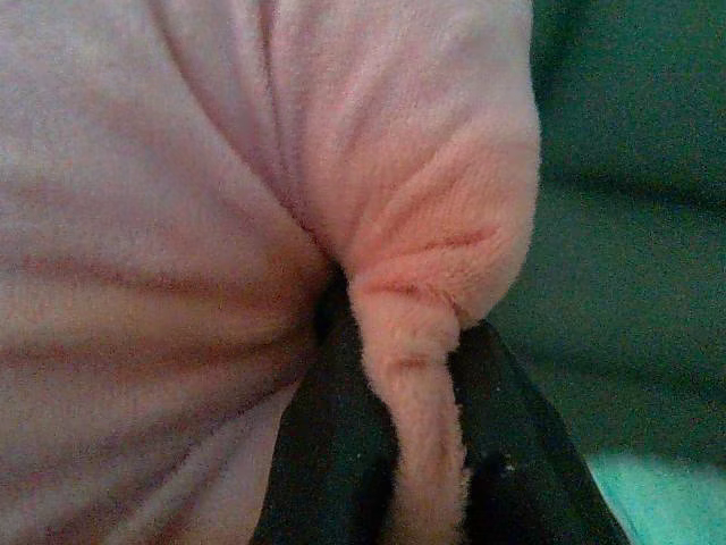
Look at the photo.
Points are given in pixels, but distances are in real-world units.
[INFO] spatial distance point (65, 98) to point (311, 294): 0.051m.
[INFO] depth at point (311, 294): 0.091m.
[INFO] point (41, 50) z-depth: 0.064m.
